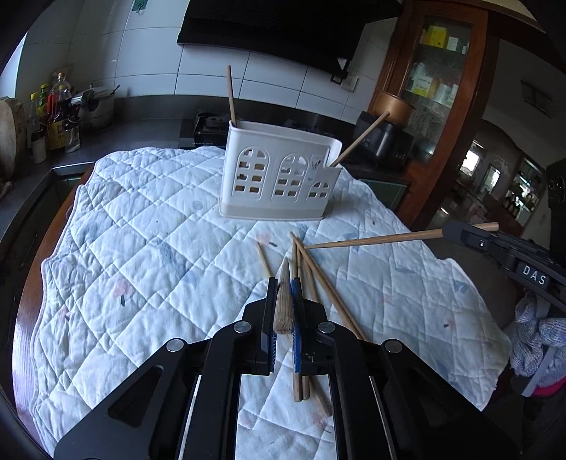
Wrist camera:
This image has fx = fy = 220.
Input: Distance, the loose chopsticks at (321, 277) to the white utensil holder at (279, 177)?
Output: ~15.7 centimetres
Input: Quick one: depth of the wooden cabinet at (434, 88)?
Output: ~84.0 centimetres
Input: How far back from pixel (309, 360) is the loose chopsticks at (321, 277) along the optical axis?
Output: ~21.8 centimetres
Input: What's the depth to the quilted cloth at (141, 248)?
Output: ~24.4 centimetres
Input: What's the z-distance of the white utensil holder at (279, 177) from the camera?
Output: ~31.9 centimetres
Input: closer one? pixel (444, 373) / pixel (410, 101)
Output: pixel (444, 373)
Input: Give me the depth of pixel (253, 248).
Output: ~30.3 centimetres
